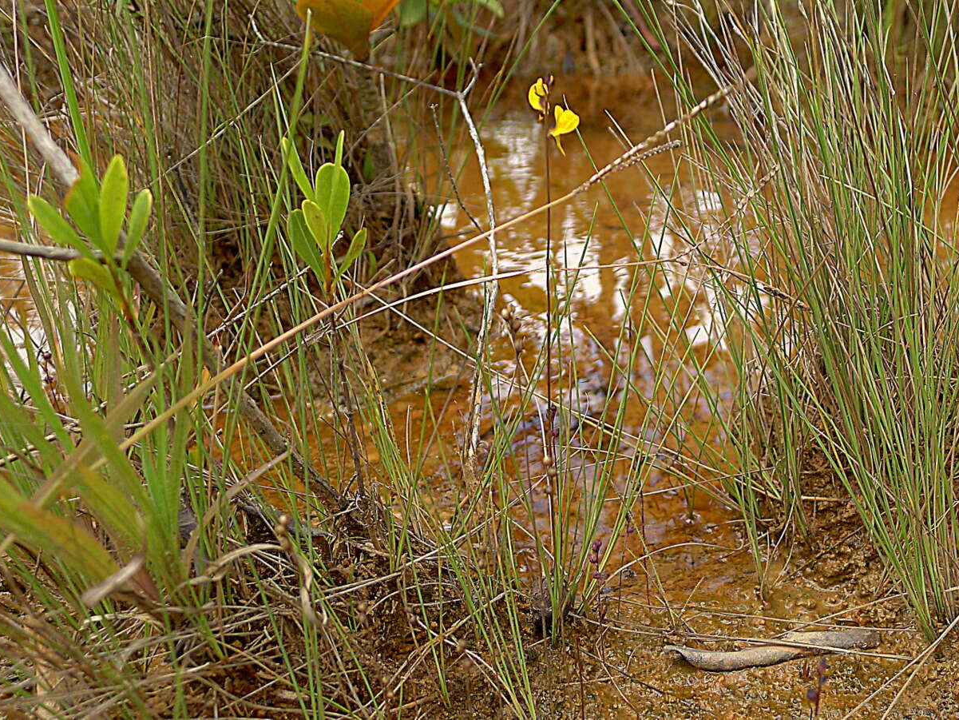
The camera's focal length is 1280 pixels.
What's the real length of the green leaf seen at (x=112, y=204), longest dimension?
3.8 cm.
depth from camera for the green leaf seen at (x=112, y=204)
48.6 cm.
